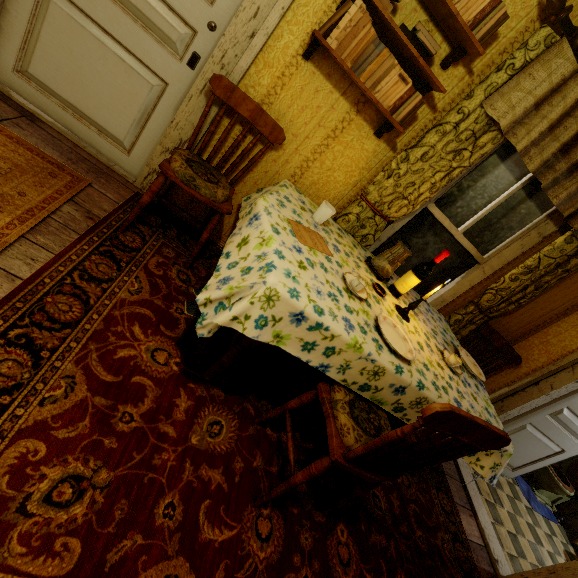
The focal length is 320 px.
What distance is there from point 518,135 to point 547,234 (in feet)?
3.46

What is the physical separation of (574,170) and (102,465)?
319 centimetres

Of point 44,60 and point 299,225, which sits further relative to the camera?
point 44,60

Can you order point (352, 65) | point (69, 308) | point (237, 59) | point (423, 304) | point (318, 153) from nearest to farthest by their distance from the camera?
point (69, 308)
point (352, 65)
point (237, 59)
point (318, 153)
point (423, 304)

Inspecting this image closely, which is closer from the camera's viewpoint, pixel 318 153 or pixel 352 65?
pixel 352 65

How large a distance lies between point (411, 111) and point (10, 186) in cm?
234

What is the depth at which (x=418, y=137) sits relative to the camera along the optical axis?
87.4 inches

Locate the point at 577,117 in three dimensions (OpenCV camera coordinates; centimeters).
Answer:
(181, -108, 191)

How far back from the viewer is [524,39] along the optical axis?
6.11 ft

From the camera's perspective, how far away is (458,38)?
1.78 meters

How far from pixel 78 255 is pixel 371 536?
7.72 feet

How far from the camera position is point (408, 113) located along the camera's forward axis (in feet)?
6.32

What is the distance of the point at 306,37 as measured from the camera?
1.92m

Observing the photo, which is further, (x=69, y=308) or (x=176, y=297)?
(x=176, y=297)

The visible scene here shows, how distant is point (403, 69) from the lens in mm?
1985

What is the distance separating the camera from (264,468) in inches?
69.2

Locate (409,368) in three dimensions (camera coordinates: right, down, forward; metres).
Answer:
(0.63, 0.41, 1.66)

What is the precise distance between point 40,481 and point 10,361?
1.54ft

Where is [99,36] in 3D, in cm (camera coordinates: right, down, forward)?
(-120, -160, 201)

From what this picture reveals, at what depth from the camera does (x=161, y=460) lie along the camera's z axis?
1.44m

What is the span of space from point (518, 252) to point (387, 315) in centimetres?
175

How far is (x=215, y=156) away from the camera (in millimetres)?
2366

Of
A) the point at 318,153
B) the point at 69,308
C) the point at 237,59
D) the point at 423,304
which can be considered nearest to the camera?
the point at 69,308
